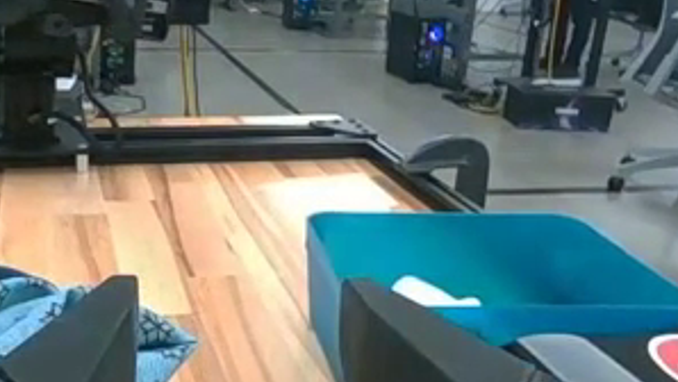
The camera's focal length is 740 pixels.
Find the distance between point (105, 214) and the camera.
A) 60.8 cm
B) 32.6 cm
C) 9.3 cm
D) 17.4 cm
A
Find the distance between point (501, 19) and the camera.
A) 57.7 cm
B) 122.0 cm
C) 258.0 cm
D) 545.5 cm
D
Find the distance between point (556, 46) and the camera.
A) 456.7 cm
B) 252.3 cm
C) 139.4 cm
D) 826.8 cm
A
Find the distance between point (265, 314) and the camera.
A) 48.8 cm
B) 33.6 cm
A
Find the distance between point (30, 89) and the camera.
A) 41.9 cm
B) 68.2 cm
B
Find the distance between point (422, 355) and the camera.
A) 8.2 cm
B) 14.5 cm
A
